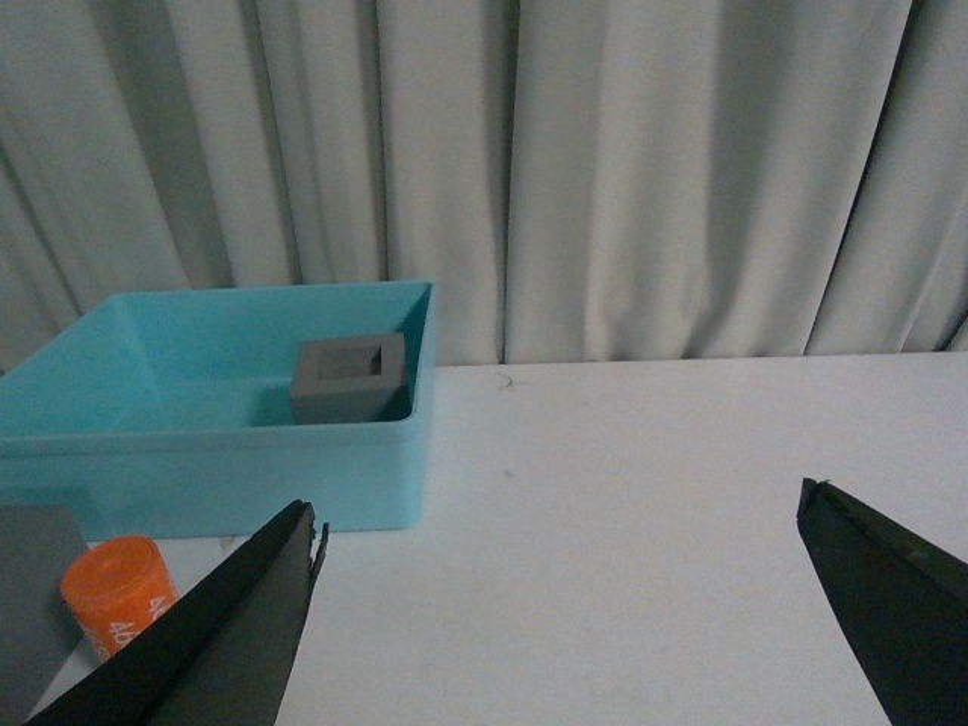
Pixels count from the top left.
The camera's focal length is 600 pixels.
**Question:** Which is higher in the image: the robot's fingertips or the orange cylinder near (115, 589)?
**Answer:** In the image, the robot's fingertips appear higher than the orange cylinder near (115, 589).

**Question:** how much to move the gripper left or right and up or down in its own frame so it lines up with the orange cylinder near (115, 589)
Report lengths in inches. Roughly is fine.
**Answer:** To line the gripper up with the orange cylinder near (115, 589) in its own frame, it should move 8 in to the left and 7 in down.

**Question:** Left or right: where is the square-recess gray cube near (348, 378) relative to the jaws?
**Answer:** Left, that's it.

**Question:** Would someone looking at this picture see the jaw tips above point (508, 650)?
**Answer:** Yes.

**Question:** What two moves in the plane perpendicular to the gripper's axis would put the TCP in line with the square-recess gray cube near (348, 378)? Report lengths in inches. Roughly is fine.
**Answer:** It's 4 in to the left and 7 in down in the gripper's frame.

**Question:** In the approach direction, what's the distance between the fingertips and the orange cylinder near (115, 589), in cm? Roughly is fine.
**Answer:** 13 cm in the pointing direction.

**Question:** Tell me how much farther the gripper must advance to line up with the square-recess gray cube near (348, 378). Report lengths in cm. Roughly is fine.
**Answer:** Around 32 cm to go.

